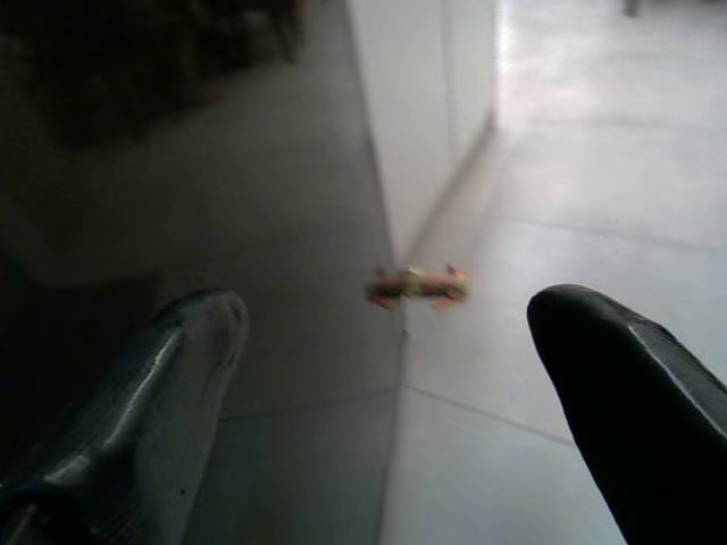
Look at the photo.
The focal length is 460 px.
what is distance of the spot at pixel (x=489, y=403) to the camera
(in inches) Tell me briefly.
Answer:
I'd estimate 33.1 in.
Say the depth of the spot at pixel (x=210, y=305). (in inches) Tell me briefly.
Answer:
It's 3.6 in away.
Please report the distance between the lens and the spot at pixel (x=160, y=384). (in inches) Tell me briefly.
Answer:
It's roughly 2.6 in from the lens.
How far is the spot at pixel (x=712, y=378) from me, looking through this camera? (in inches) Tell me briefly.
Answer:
I'd say 2.7 in.
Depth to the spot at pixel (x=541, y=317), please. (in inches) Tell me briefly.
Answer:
Close to 3.9 in.
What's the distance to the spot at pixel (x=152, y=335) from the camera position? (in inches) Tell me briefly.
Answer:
About 2.9 in.
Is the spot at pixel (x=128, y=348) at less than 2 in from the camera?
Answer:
nope
